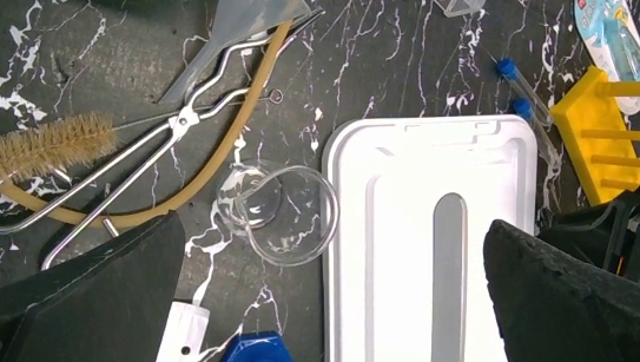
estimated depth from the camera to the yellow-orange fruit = not in this picture
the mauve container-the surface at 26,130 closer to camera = no mauve container visible
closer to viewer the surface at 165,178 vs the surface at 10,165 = the surface at 10,165
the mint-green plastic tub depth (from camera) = no mint-green plastic tub visible
